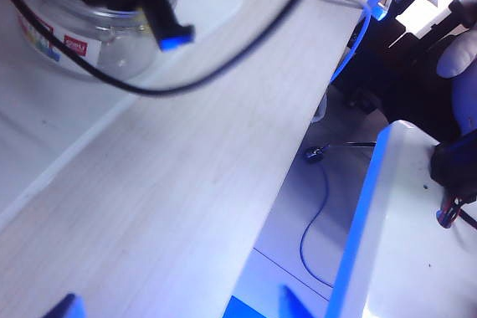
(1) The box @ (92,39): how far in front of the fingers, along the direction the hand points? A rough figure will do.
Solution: About 17 cm
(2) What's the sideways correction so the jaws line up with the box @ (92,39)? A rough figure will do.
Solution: 7 cm left
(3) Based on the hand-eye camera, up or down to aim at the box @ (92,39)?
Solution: Up
